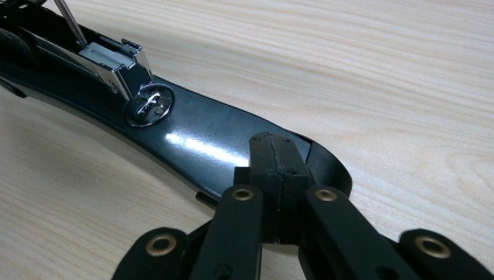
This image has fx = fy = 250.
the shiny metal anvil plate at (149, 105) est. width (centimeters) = 1.7
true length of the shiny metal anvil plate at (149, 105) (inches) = 1.0
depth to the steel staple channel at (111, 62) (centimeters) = 11.3
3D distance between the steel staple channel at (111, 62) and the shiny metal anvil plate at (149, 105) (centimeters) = 2.5
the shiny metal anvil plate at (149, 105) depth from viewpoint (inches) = 5.0
